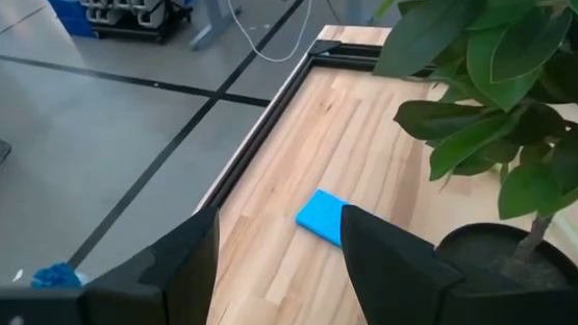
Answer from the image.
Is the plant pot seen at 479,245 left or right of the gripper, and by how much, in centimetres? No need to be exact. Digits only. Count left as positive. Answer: -22
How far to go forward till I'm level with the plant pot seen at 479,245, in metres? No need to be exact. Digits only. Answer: 0.20
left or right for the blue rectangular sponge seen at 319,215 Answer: right
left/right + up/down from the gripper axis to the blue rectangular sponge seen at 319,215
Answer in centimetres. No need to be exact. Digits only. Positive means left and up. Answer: [-9, -18]
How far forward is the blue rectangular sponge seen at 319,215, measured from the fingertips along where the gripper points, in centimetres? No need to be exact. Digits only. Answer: 34
